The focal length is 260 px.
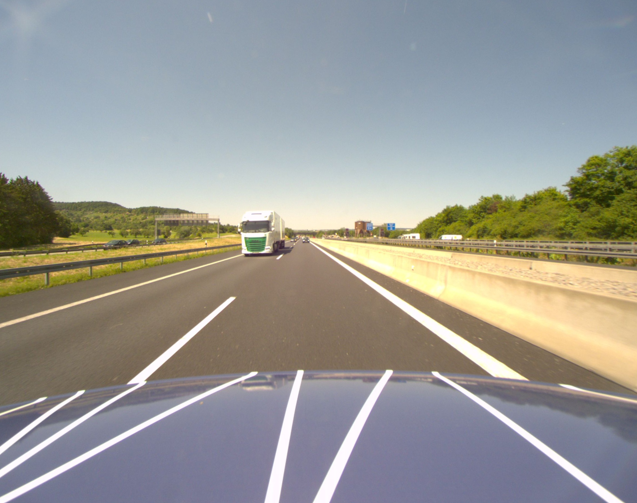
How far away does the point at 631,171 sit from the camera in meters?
38.4

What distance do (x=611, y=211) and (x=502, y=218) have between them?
86.7ft

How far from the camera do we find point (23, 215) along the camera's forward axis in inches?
2187

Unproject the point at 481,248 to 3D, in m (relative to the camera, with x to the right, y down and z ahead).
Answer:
(16.73, -0.35, 28.65)

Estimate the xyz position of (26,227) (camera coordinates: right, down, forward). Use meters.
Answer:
(-76.47, -6.27, 62.96)

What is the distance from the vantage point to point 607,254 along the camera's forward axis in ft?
56.7

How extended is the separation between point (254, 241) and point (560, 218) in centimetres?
4879

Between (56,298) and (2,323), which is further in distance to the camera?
(56,298)

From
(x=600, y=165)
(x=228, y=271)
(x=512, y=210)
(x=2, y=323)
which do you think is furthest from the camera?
(x=512, y=210)

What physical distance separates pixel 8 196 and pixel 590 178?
11095 centimetres

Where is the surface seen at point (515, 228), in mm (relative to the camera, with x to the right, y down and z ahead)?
(38098, -4642, 54327)

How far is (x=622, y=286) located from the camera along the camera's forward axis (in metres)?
5.16

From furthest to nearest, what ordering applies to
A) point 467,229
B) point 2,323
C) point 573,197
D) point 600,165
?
point 467,229, point 573,197, point 600,165, point 2,323

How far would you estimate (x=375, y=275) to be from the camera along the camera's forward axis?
35.5 ft

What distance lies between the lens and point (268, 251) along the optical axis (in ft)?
69.7

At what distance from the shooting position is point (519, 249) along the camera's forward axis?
23.7 m

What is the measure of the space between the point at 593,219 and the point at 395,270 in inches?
1913

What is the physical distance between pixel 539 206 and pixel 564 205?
3811mm

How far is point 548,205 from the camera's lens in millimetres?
53999

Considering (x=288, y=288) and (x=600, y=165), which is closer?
(x=288, y=288)

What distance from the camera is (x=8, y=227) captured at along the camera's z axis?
4900cm

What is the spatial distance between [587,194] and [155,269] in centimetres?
6162

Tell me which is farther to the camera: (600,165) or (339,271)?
(600,165)
